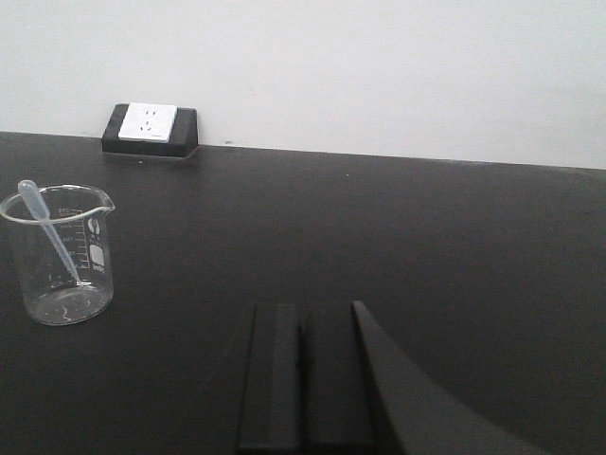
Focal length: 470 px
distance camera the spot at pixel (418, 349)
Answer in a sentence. It's roughly 37.7 centimetres from the lens.
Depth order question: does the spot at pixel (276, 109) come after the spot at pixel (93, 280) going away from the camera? Yes
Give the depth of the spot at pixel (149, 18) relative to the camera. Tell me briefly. Looks like 80.3 centimetres.
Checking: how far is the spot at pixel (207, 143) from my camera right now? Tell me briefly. Roughly 89.0 centimetres from the viewpoint.
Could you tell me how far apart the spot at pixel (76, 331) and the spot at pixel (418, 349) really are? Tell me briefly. Looks like 27.3 centimetres.
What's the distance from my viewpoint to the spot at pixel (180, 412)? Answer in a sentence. I'd say 30.4 centimetres.
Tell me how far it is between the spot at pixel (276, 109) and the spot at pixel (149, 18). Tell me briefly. About 26.2 centimetres.
